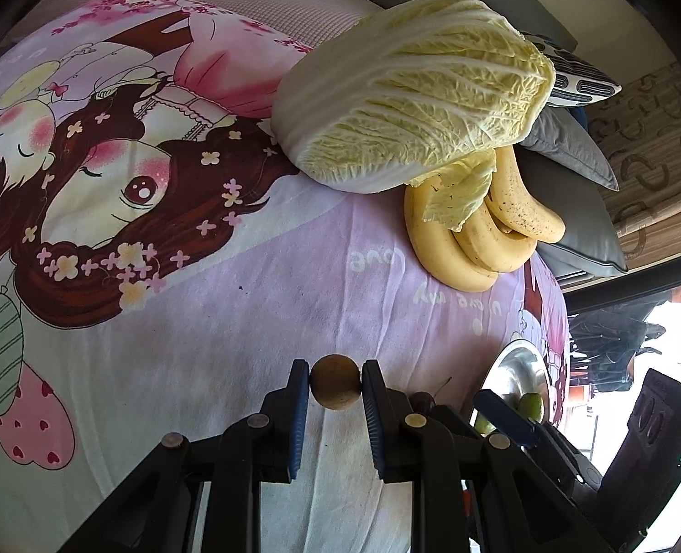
How much more remote from the camera is pixel 481,300 than pixel 121,435?
A) 28.7 cm
B) 19.0 cm
B)

Of the two, pixel 129,324 and pixel 354,241, which one is farther back?
A) pixel 354,241
B) pixel 129,324
A)

Depth to pixel 149,435, please.
A) 10.1 cm
B) 5.3 cm
A)

